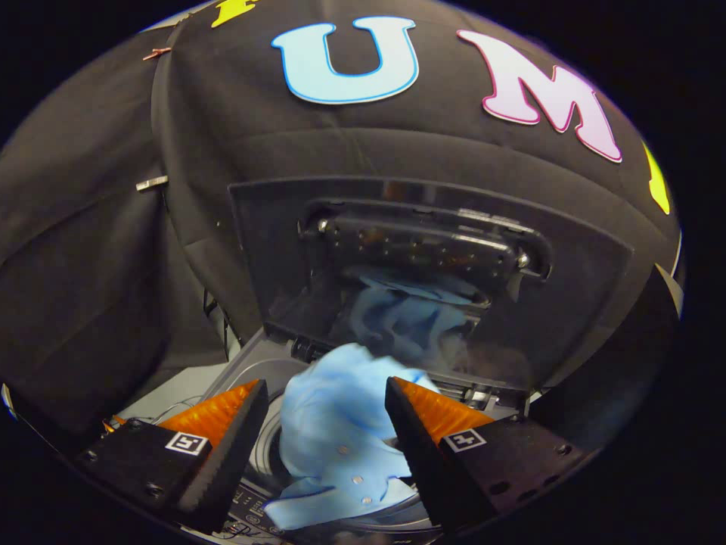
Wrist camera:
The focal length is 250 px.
What depth would a depth sensor at the camera report for the spot at pixel (122, 241)? Tell me briefly. Roughly 47.3 centimetres.
Checking: how far is the spot at pixel (209, 322) from the spot at pixel (484, 144)? Tell me briefly. About 118.0 centimetres, straight-line.
Which is farther away in this picture, the spot at pixel (229, 107) or the spot at pixel (209, 322)? Answer in a sentence. The farther one is the spot at pixel (209, 322).
Which is nearest the camera out of the spot at pixel (203, 356) and the spot at pixel (484, 144)? Tell me briefly. Should be the spot at pixel (484, 144).
